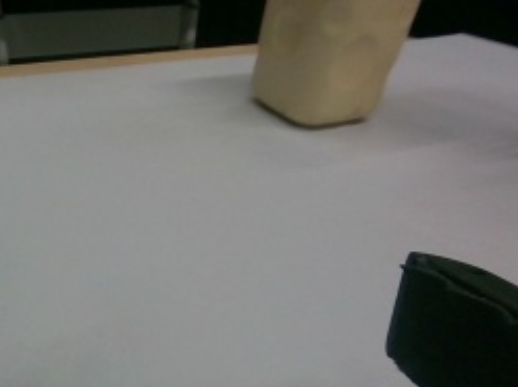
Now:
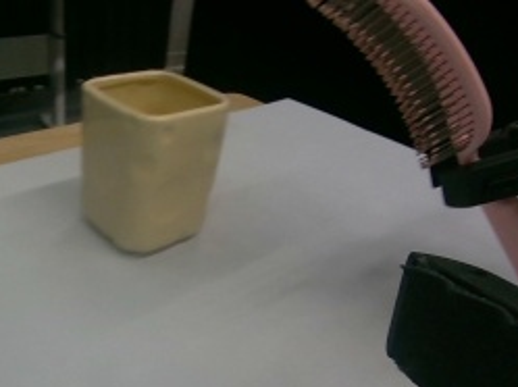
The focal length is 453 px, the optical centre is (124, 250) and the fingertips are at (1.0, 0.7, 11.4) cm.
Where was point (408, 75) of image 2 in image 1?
out of view
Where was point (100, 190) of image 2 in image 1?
[276, 62]
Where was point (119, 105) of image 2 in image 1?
out of view
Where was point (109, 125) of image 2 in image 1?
out of view
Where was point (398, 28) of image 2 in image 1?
out of view
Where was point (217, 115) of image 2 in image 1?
out of view
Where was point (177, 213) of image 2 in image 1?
[360, 81]
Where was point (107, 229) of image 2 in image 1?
[277, 106]
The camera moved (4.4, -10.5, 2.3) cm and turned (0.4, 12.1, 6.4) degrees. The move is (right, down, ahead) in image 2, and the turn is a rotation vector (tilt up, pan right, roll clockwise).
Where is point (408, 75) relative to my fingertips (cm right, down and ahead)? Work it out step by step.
Match in image 1: out of view, so can't triangulate
Depth by eye ≈ 22.8 cm
Right of the camera = (x - centre x) · depth / focal length = (408 - 124) · 22.8 / 453 = 14.3 cm
Down from the camera = (y - centre y) · depth / focal length = (75 - 250) · 22.8 / 453 = -8.8 cm
Offset = (right, down, depth) - fingertips = (14.3, -8.8, 22.8) - (1.0, 0.7, 11.4) = (13.3, -9.5, 11.4) cm
Between the fingers? no
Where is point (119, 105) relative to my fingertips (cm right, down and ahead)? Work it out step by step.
Match in image 1: out of view, so can't triangulate
Depth by eye ≈ 28.5 cm
Right of the camera = (x - centre x) · depth / focal length = (119 - 124) · 28.5 / 453 = -0.3 cm
Down from the camera = (y - centre y) · depth / focal length = (105 - 250) · 28.5 / 453 = -9.1 cm
Offset = (right, down, depth) - fingertips = (-0.3, -9.1, 28.5) - (1.0, 0.7, 11.4) = (-1.3, -9.8, 17.1) cm
Between the fingers? no
